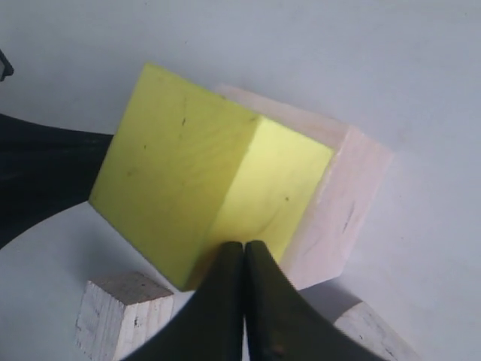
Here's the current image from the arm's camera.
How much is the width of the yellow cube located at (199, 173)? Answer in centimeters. 8.1 centimeters
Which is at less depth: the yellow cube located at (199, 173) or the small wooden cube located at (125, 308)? the yellow cube
